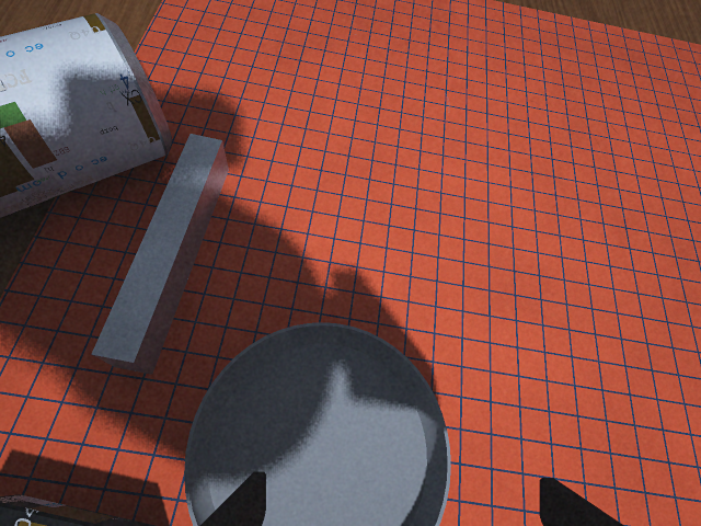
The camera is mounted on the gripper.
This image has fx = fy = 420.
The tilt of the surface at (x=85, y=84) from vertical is 53 degrees.
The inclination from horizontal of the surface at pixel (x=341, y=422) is 0 degrees.
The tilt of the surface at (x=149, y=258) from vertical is 90 degrees.
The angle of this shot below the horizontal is 64 degrees.
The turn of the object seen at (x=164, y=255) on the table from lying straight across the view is 80 degrees.
